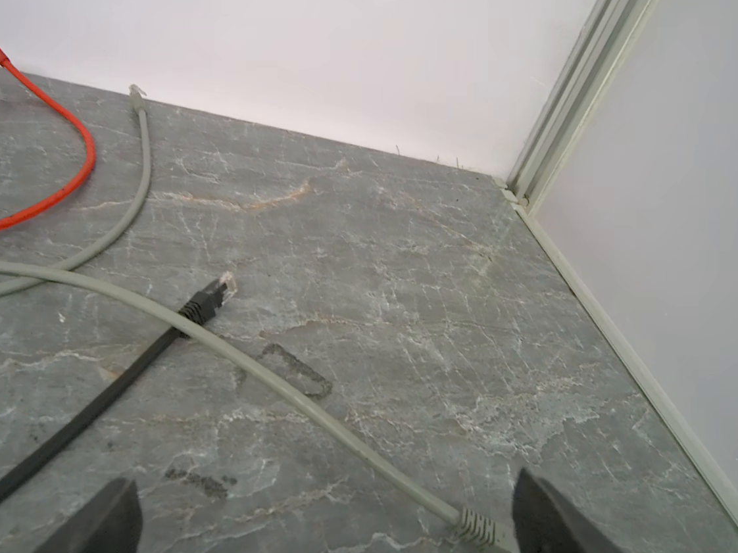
(1) I'm trying to aim at the grey plug at pixel column 481, row 530 — tell me the sideways and up/down shift. Give it in millimeters.
Solution: right 65, down 89
(2) How far ahead of the fingertips, along the approach axis, is the grey plug at pixel column 481, row 530? Give it in millimeters. Digits only.
Solution: 51
